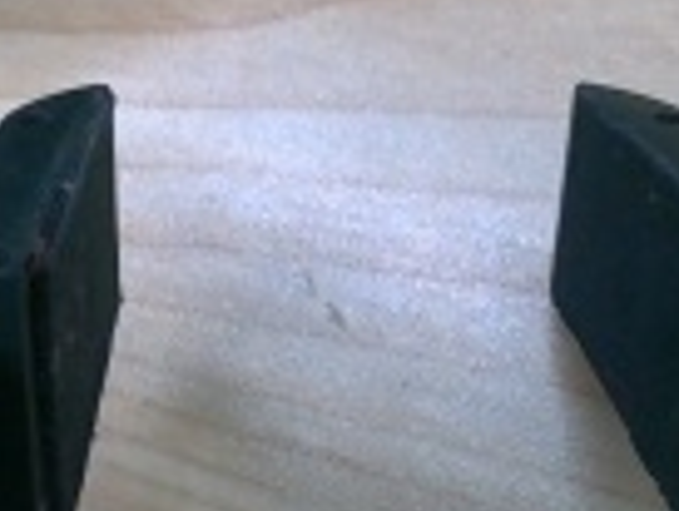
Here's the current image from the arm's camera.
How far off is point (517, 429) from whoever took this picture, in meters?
About 0.110m from the camera.
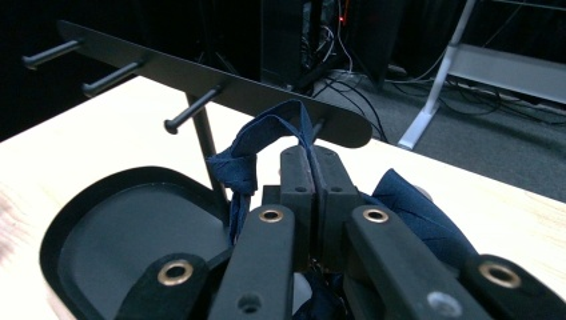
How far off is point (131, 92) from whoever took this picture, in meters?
About 0.534m from the camera.
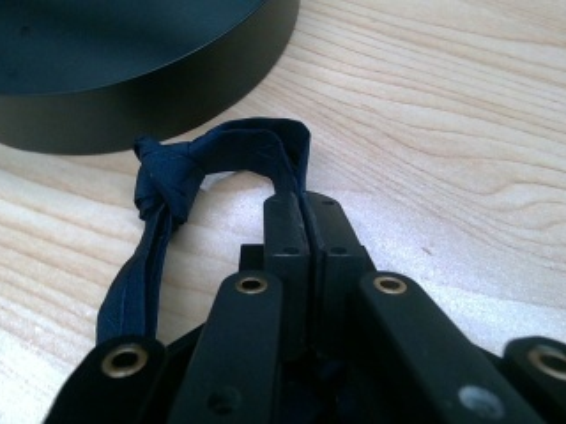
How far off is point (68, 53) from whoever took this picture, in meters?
About 0.140m from the camera.
